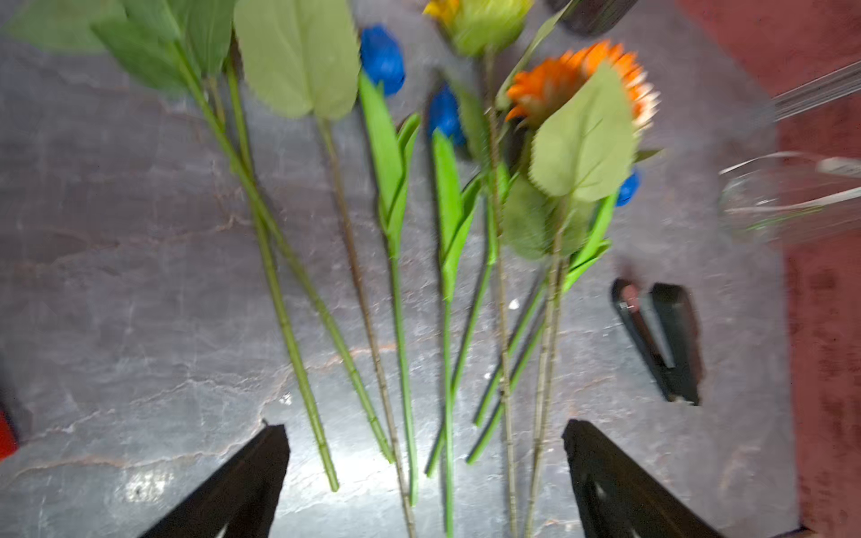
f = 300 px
> How far is the stem at (396, 270) from where the picture was taken?
0.221 m
> Do we move right or left to line up with the stem at (396, 270)?
left
